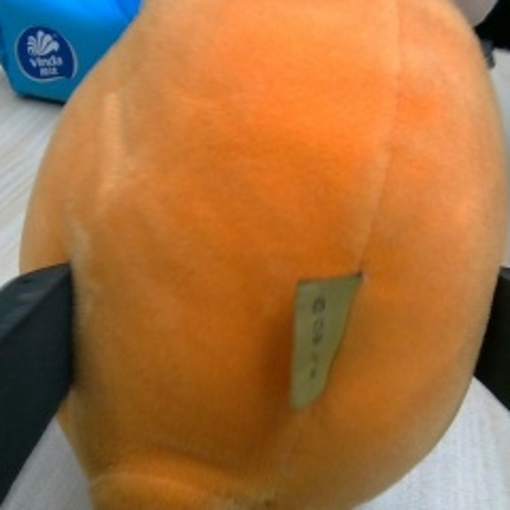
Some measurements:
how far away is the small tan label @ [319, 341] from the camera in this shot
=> About 6.5 cm from the camera.
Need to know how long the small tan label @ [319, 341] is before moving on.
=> It measures roughly 1.8 cm.
